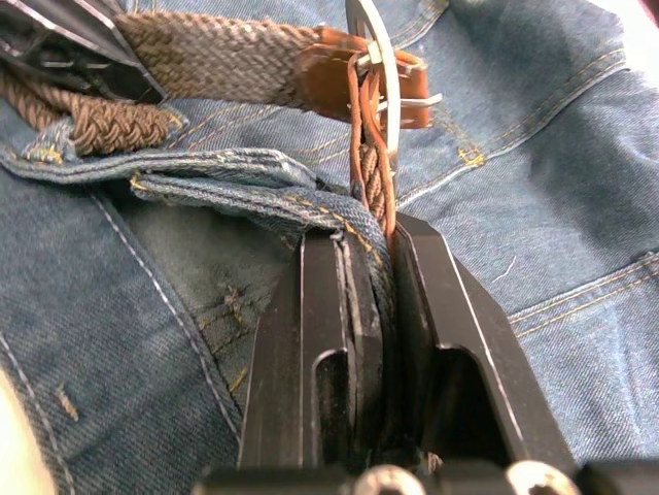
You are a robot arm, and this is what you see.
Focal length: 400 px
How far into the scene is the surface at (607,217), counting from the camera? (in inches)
8.0
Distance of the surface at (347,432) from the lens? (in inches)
2.4
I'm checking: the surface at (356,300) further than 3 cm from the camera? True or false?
true
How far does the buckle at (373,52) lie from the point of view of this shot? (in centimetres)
9.4
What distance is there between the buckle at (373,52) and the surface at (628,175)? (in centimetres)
17.5
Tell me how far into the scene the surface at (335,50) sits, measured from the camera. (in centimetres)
10.1
